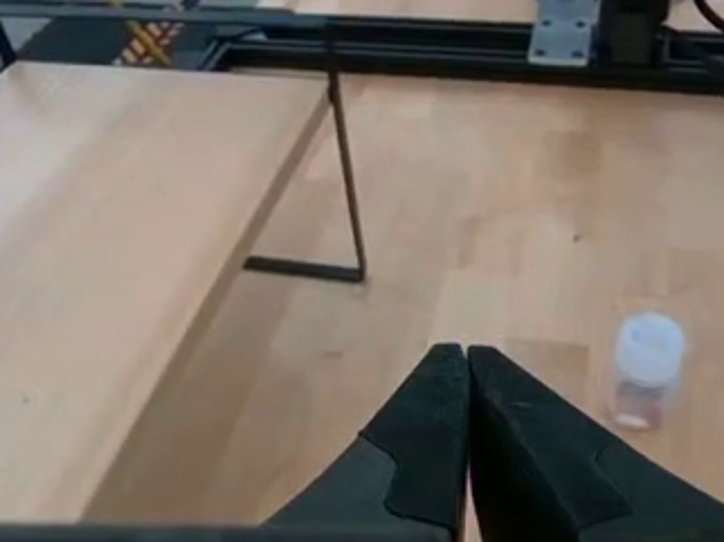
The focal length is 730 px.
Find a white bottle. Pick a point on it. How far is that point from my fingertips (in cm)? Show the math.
Where the fingertips would meet: pixel (466, 388), depth: about 11.0 cm
White bottle: pixel (650, 345), depth: about 35.4 cm
Forward = object depth - fingertip depth = 35.4 - 11.0 = 24.4 cm
Right of the fingertips: about 11.2 cm
Down from the fingertips: about 2.2 cm
Straight-line distance = sqrt(forward^2 + right^2 + down^2) = sqrt(24.4^2 + 11.2^2 + 2.2^2) = 26.9 cm
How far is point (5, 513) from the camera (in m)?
0.213
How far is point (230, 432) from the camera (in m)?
0.401
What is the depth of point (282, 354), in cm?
43.8
